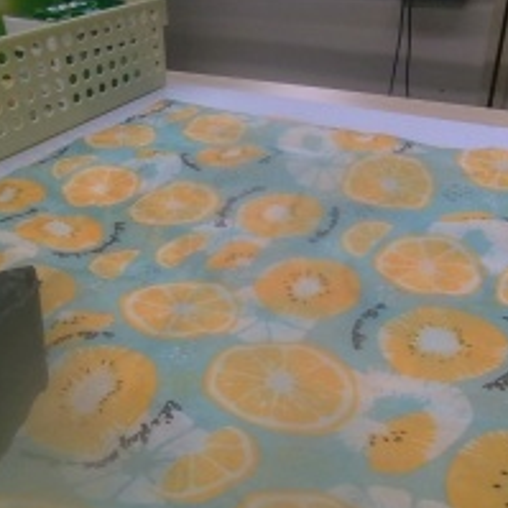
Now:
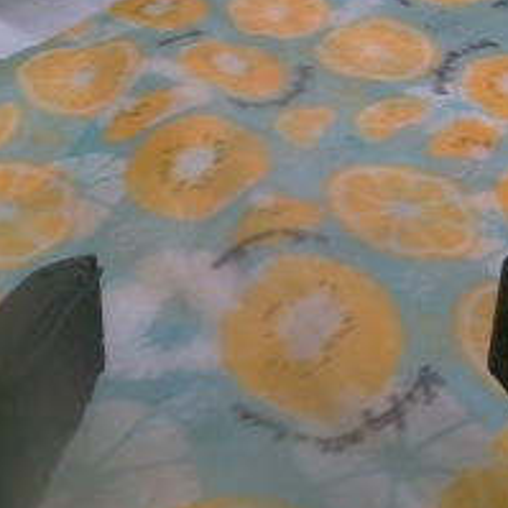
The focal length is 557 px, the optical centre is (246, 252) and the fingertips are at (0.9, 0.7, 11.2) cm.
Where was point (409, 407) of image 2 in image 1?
[153, 427]
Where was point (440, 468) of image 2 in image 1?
[167, 459]
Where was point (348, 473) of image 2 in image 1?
[100, 475]
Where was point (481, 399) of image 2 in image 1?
[209, 414]
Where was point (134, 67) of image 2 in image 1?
out of view
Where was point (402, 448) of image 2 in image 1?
[143, 453]
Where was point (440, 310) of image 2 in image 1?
[194, 366]
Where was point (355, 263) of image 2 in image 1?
[133, 346]
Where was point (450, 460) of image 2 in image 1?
[175, 453]
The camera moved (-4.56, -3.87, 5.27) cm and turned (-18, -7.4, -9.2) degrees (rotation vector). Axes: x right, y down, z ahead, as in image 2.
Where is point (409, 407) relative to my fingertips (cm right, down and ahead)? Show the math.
In image 1: (153, 427)
Lens distortion: small
Corrected for the turn = (153, 427) rotated by (18, 7.4, 9.2) degrees = (217, 236)
Disparity in x = 217 - 409 = -192 px
Pixels from centre = 217 - 246 = -29 px
Depth = (focal length * move right - pixels from centre * move ahead) / disparity = (557 * (-4.56) - (-29) * 5.27) / (-192) = (-2539.92 - (-152.83)) / (-192) = -2387.09 / (-192) = 12.4 cm
Right of the camera = (x - centre x) * depth / focal length = (409 - 246) * 12.4 / 557 = 3.6 cm
Down from the camera = (y - centre y) * depth / focal length = (407 - 252) * 12.4 / 557 = 3.5 cm
Offset = (right, down, depth) - fingertips = (3.6, 3.5, 12.4) - (0.9, 0.7, 11.2) = (2.7, 2.8, 1.2) cm
Between the fingers? no
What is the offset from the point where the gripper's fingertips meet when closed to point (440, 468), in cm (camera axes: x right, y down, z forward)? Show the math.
In image 1: (167, 459)
Lens distortion: small
Corrected for the turn = (167, 459) rotated by (18, 7.4, 9.2) degrees = (226, 266)
Disparity in x = 226 - 440 = -214 px
Pixels from centre = 226 - 246 = -20 px
Depth = (focal length * move right - pixels from centre * move ahead) / disparity = (557 * (-4.56) - (-20) * 5.27) / (-214) = (-2539.92 - (-105.4)) / (-214) = -2434.52 / (-214) = 11.4 cm
Right of the camera = (x - centre x) * depth / focal length = (440 - 246) * 11.4 / 557 = 4.0 cm
Down from the camera = (y - centre y) * depth / focal length = (468 - 252) * 11.4 / 557 = 4.4 cm
Offset = (right, down, depth) - fingertips = (4.0, 4.4, 11.4) - (0.9, 0.7, 11.2) = (3.1, 3.7, 0.2) cm
Between the fingers? no
